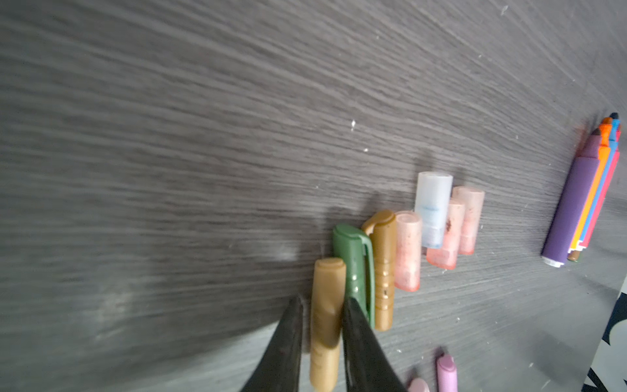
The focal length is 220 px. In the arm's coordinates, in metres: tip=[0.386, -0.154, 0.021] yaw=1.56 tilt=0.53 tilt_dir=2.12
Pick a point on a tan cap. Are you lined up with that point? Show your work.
Tan cap: pixel (327, 278)
Going straight down, the gripper lands at: (319, 313)
Offset right in the image ~ 0.001 m
Offset up in the image ~ 0.018 m
Image right, in the arm's axes = (cos(yaw), sin(yaw)) = (cos(1.56), sin(1.56)) = (0.011, 1.000)
Image up, in the arm's axes = (-sin(yaw), cos(yaw)) = (-1.000, 0.011)
Move = offset right * image right + offset up * image up = 0.001 * (0.011, 1.000) + 0.018 * (-1.000, 0.011) = (-0.018, 0.001) m
New position = tip + move = (0.386, -0.154) + (-0.018, 0.001) = (0.368, -0.153) m
Distance to move = sqrt((-0.018)**2 + 0.001**2) = 0.018 m
Lined up (within 0.02 m)? 0.018 < 0.02, so yes
